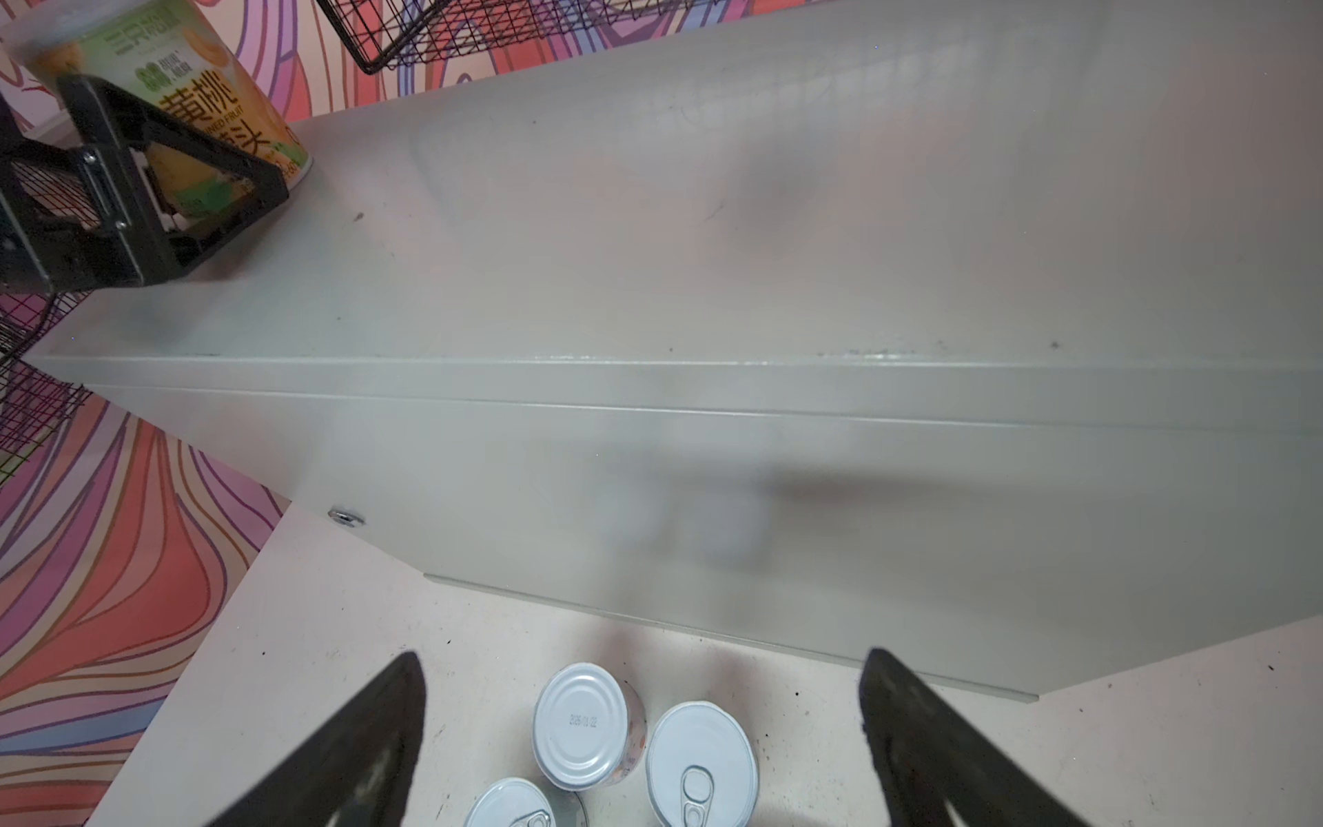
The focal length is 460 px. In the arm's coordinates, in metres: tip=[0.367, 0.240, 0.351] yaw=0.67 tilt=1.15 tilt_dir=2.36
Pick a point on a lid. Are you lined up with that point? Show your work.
Lid: at (700, 753)
Where the gripper would land if lowered straight down: (738, 760)
Gap right in the picture ≈ -0.025 m
Gap up in the picture ≈ 0.003 m
Picture right, in the arm's axes = (cos(yaw), sin(yaw)) = (cos(0.67), sin(0.67)) = (0.784, 0.621)
Picture up, in the arm's axes = (-sin(yaw), cos(yaw)) = (-0.621, 0.784)
Move = gap right × picture right + gap up × picture up = -0.025 × (0.784, 0.621) + 0.003 × (-0.621, 0.784) = (-0.021, -0.013) m
New position = tip + move = (0.367, 0.240) + (-0.021, -0.013) = (0.346, 0.227) m
Length of the move = √((-0.021)² + (-0.013)²) = 0.025 m
Lined up (within 0.02 m)? 0.025 ≥ 0.02, so no
